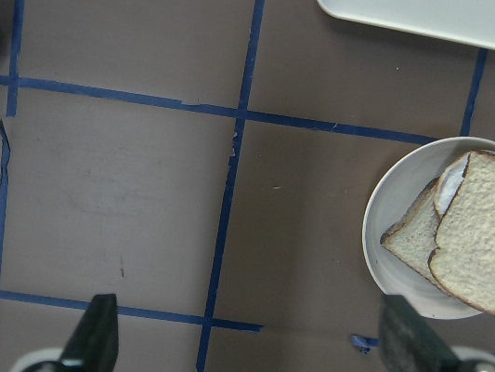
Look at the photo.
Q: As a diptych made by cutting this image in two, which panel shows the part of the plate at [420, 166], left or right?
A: Right
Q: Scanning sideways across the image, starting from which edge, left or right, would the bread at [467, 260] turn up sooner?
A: Right
